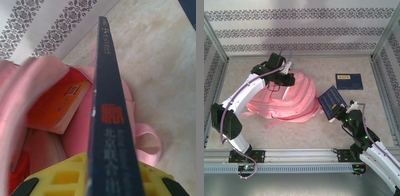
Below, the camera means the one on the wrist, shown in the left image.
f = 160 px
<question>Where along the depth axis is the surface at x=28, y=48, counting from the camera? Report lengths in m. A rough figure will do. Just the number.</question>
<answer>0.70</answer>
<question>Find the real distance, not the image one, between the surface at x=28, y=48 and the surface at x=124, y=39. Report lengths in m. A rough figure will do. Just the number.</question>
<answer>0.48</answer>
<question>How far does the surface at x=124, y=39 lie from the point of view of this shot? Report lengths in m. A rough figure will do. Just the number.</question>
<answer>0.39</answer>
